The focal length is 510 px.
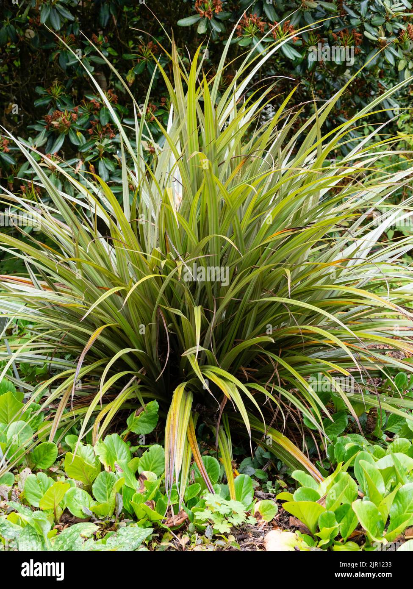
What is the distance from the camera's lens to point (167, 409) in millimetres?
2062

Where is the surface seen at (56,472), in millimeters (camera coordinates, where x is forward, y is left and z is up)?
(1812, 530, -631)

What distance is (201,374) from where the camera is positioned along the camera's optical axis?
5.73 feet

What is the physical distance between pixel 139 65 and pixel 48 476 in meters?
2.72

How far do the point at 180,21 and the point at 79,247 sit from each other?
1812 millimetres

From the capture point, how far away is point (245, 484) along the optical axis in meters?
1.66

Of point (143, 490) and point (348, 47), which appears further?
point (348, 47)

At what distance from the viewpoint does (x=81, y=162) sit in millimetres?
2914

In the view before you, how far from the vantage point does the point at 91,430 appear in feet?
6.24

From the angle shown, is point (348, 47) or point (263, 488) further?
point (348, 47)

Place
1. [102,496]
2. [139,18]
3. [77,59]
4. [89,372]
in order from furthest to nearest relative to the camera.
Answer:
1. [139,18]
2. [77,59]
3. [89,372]
4. [102,496]

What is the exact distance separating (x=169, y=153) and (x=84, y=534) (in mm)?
1446

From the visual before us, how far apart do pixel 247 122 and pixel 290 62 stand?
87.4 inches

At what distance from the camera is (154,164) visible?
2.42 meters

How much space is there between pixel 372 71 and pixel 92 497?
11.5 ft

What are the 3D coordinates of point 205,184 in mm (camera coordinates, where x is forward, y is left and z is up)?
(1827, 3, 392)

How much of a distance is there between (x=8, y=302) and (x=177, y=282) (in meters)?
0.72

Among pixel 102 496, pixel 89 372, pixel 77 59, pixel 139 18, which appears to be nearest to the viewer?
pixel 102 496

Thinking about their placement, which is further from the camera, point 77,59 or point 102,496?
point 77,59

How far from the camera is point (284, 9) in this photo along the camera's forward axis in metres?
3.21

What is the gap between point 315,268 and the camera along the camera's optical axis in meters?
1.90

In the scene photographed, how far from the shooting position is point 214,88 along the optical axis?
2.12m
